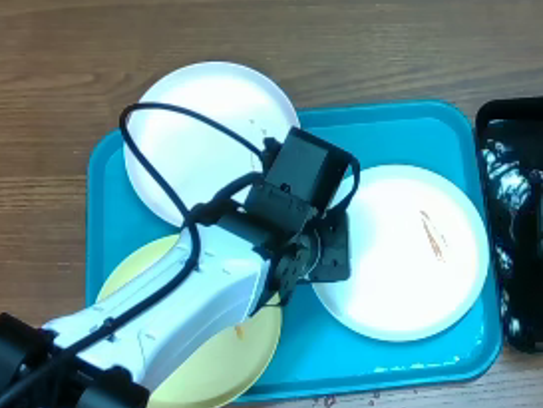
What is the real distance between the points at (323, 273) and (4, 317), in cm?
38.0
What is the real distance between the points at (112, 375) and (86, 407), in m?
0.022
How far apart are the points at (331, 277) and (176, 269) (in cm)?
26.8
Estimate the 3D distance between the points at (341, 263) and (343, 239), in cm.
2.1
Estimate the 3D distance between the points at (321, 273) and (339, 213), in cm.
5.6
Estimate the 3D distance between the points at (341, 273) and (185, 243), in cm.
24.1
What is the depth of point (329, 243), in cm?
81.5
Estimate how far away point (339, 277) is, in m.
0.812
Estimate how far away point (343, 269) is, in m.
0.812
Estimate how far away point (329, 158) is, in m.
0.707
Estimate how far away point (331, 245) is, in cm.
81.5
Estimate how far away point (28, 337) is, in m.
0.462
